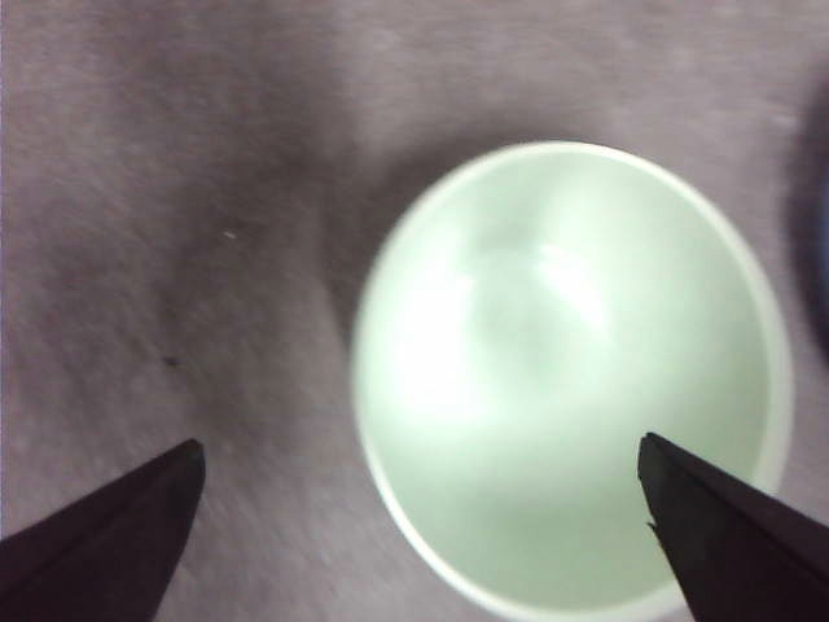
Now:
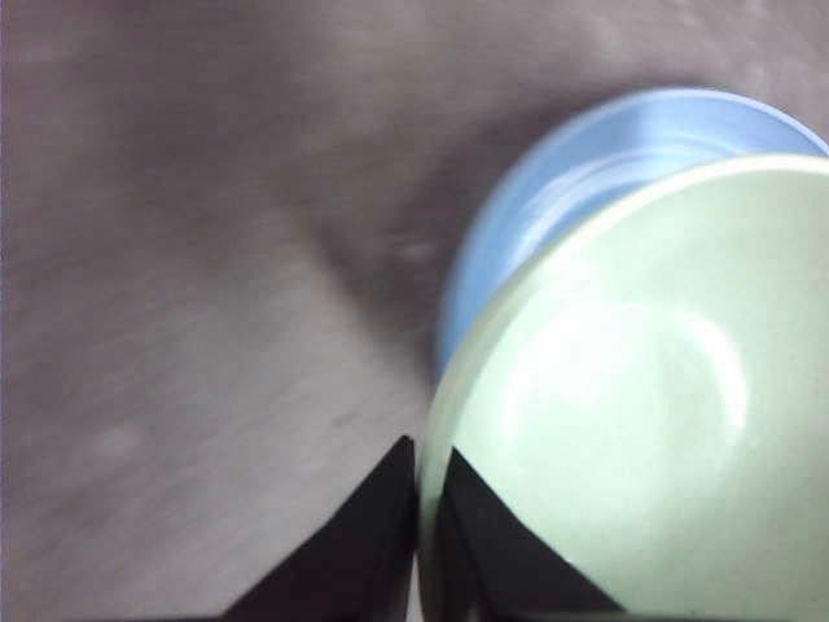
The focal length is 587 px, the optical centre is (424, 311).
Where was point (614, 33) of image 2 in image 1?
out of view
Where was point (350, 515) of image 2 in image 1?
on the gripper
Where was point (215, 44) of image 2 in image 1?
out of view
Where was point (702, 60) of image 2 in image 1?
out of view
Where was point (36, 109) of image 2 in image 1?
out of view
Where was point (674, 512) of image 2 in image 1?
out of view
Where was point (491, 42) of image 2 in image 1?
out of view
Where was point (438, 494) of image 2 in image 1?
on the gripper
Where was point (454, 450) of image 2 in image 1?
on the gripper
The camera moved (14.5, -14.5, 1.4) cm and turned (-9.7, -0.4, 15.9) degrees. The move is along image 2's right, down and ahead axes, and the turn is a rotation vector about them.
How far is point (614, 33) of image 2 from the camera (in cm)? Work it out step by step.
Match in image 1: out of view, so can't triangulate
Estimated depth: about 24.1 cm
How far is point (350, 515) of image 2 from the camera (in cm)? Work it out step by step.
Match in image 1: it moves with the camera, so can't triangulate
Estimated depth: about 9.0 cm
